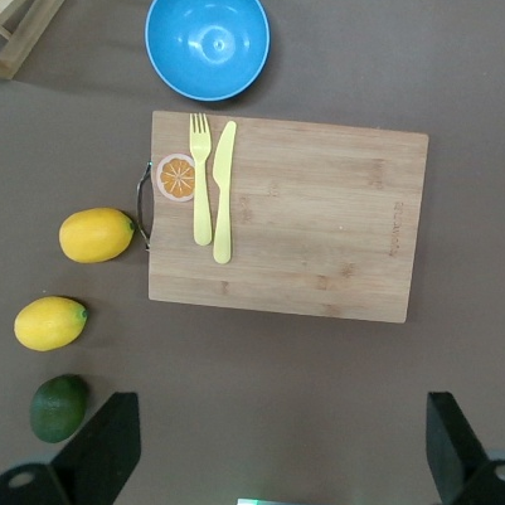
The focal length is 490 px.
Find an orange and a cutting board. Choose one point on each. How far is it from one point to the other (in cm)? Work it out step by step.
Orange: pixel (175, 169), depth: about 58.5 cm
Cutting board: pixel (324, 194), depth: about 59.0 cm
Difference in the image plane: about 18.1 cm
Depth difference = 59.0 - 58.5 = 0.5 cm
Total distance = sqrt(difference in the image plane^2 + depth difference^2) = sqrt(18.1^2 + 0.5^2) = 18.1 cm
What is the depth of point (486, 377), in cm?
64.2
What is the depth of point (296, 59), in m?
0.58
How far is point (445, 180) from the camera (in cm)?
59.9
